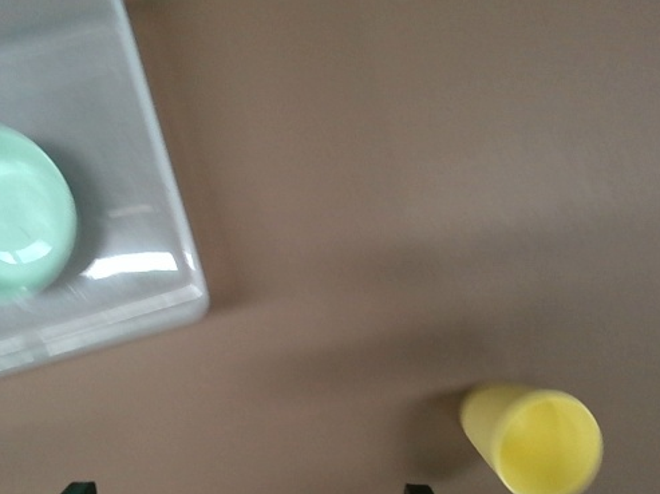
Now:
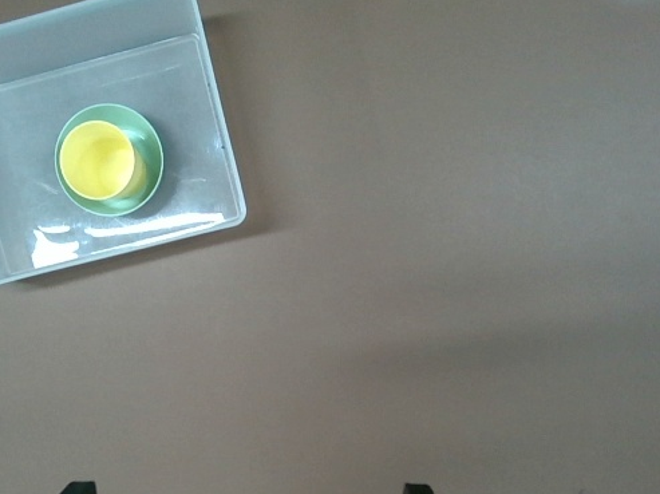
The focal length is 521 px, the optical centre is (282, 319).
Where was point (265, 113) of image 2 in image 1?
[226, 133]
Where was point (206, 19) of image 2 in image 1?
[132, 0]
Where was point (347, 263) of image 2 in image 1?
[354, 343]
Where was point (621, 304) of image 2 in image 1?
out of view
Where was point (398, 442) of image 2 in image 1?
out of view
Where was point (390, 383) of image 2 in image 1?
out of view
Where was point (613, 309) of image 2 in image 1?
out of view
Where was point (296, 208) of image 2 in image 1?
[277, 268]
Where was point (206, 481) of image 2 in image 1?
out of view
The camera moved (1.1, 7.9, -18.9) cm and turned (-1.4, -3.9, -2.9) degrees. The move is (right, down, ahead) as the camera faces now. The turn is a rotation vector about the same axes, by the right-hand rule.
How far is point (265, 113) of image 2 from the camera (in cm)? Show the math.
In image 1: (226, 133)
Lens distortion: small
Corrected for the turn = (226, 133) rotated by (1.4, 3.9, 2.9) degrees = (271, 118)
Parallax in x = 271 - 265 = 6 px, too small to triangulate
Estimated depth: about 59.4 cm
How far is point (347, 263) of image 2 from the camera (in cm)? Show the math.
In image 1: (354, 343)
Lens distortion: small
Corrected for the turn = (354, 343) rotated by (1.4, 3.9, 2.9) degrees = (389, 335)
Parallax in y = 335 - 263 = 72 px
Pixels from centre = 335 - 319 = 16 px
Depth = (focal length * move down - pixels from centre * move ahead) / parallax = (521 * 7.9 - 16 * (-18.9)) / 72 = (4115.9 - (-302.4)) / 72 = 4418.3 / 72 = 61.4 cm
